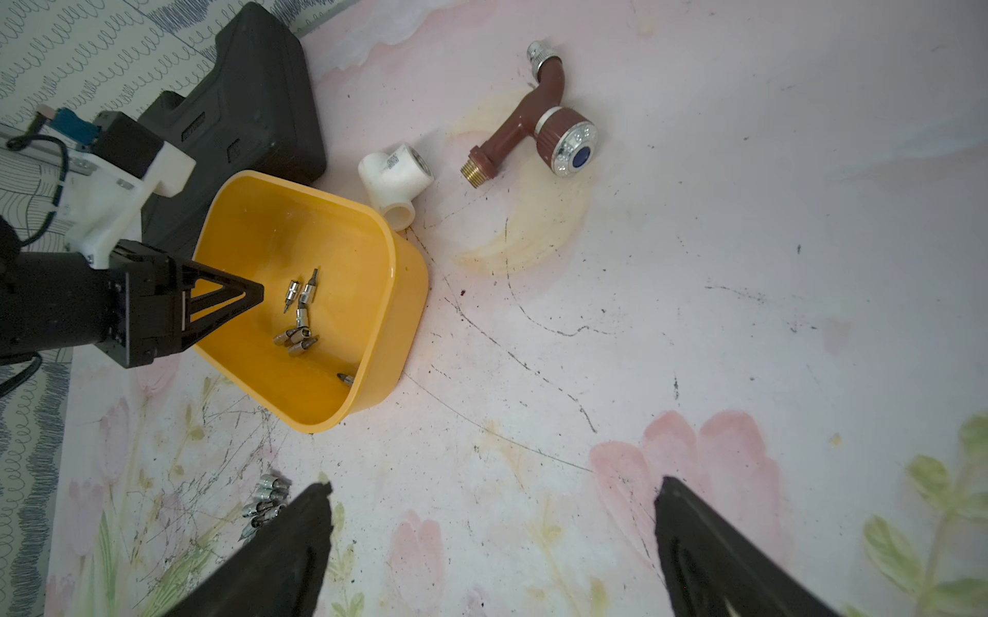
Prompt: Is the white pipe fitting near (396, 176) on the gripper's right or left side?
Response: Left.

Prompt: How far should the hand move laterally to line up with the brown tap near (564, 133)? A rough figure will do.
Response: Right: 5 centimetres.

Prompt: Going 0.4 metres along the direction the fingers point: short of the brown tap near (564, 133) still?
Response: Nope.

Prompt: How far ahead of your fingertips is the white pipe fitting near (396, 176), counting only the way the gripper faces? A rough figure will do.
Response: 24 centimetres.

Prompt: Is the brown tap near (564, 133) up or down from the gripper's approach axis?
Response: Up.

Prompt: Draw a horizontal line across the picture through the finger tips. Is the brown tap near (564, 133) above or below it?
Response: Above.

